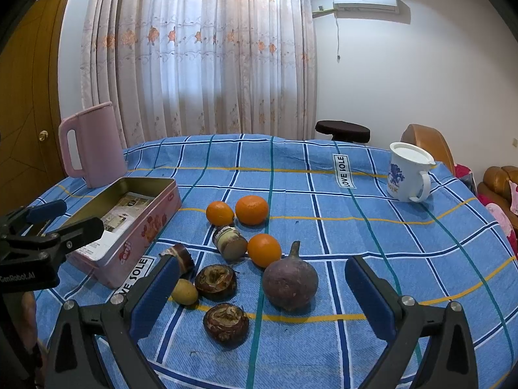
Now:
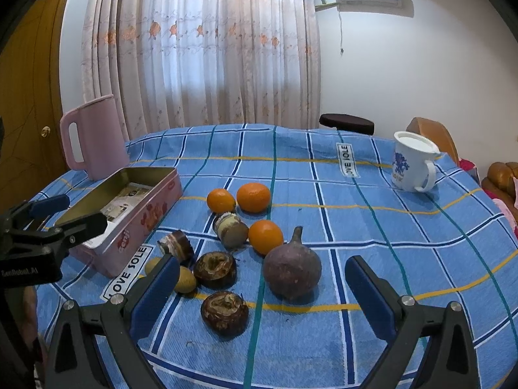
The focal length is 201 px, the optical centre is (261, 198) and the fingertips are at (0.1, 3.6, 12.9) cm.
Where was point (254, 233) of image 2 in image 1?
[253, 247]
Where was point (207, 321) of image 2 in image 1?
[209, 333]
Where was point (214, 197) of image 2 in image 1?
[213, 210]
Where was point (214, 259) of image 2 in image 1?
[215, 272]
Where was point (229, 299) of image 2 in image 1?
[231, 311]
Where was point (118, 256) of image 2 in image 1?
[120, 268]
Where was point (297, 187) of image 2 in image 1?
[294, 199]
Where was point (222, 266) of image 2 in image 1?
[223, 279]
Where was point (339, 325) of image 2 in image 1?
[335, 334]
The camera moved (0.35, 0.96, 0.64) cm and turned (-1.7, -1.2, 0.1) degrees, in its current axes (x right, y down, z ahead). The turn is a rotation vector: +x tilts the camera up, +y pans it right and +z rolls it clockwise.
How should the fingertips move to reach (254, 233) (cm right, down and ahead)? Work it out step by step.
Match in image 1: (253, 247)
Lens distortion: small
Corrected for the turn = (253, 247) rotated by (1.7, 1.2, -0.1) degrees = (257, 241)
Shift in y = 241 - 233 = 8 px, too small to triangulate
Depth by eye ~ 21.0 cm
Right of the camera = (x - centre x) * depth / focal length = (254 - 261) * 21.0 / 201 = -0.7 cm
Down from the camera = (y - centre y) * depth / focal length = (233 - 198) * 21.0 / 201 = 3.7 cm
From the fingertips = (right, down, depth) - fingertips = (-0.7, 3.7, 21.0) - (0.1, 3.6, 12.9) = (-0.8, 0.1, 8.1) cm
Would the fingertips close on that exact spot? no
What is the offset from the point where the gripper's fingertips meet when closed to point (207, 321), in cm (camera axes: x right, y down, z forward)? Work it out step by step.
Match in image 1: (209, 333)
Lens distortion: too large to triangulate
Depth by eye ~ 13.1 cm
Right of the camera ~ -4.2 cm
Down from the camera ~ 9.6 cm
From the fingertips = (right, down, depth) - fingertips = (-4.2, 9.6, 13.1) - (0.1, 3.6, 12.9) = (-4.3, 6.0, 0.2) cm
Would the fingertips close on that exact spot? no
